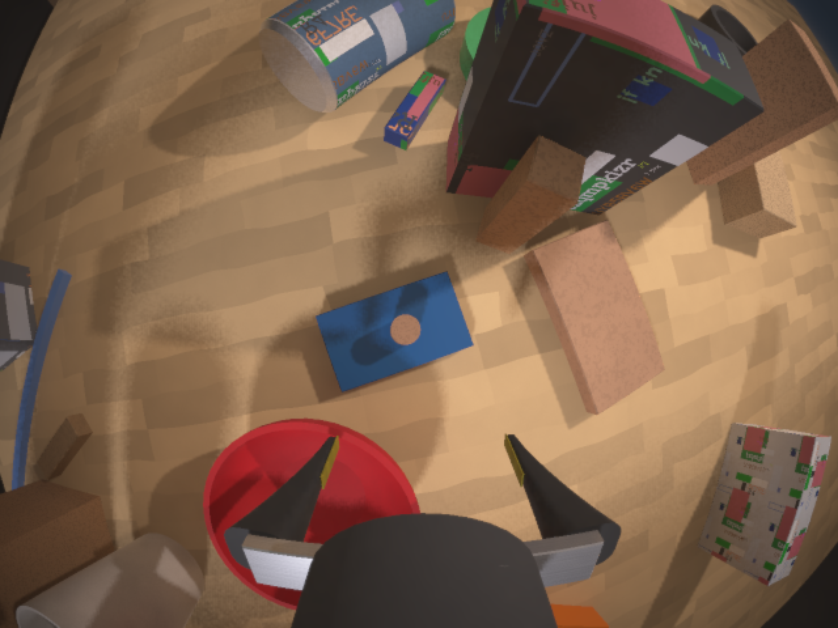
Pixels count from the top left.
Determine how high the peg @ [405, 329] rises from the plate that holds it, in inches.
Around 0.7 inches.
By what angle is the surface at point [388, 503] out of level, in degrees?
Around 44°.
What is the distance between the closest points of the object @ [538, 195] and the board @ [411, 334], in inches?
Around 1.1 inches.
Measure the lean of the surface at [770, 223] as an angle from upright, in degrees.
Around 0°.
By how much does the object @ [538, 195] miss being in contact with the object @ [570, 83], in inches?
Around 0.3 inches.
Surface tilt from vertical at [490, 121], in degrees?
Around 0°.
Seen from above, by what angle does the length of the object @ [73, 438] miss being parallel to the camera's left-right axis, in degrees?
Around 41°.
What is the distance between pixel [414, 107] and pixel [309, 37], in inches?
Around 3.1 inches.
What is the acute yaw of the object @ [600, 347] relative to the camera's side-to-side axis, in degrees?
Around 66°.
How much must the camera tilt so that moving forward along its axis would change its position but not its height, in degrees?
Around 83°.
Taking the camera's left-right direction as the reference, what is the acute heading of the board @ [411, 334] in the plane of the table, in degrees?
Around 19°.
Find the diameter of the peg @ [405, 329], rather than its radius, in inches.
Around 0.6 inches.
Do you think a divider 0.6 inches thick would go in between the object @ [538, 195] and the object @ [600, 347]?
No.
